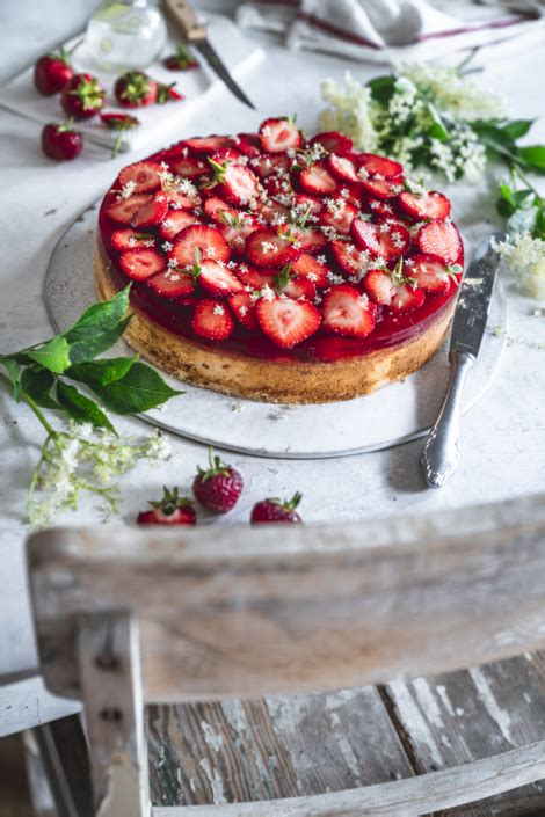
Prompt: For a two-finger grasp, how wide is the round cake?
Response: About 25 centimetres

Prompt: How wide does the hand have to open to take the whole strawberry located at 217,486?
Response: About 3 centimetres

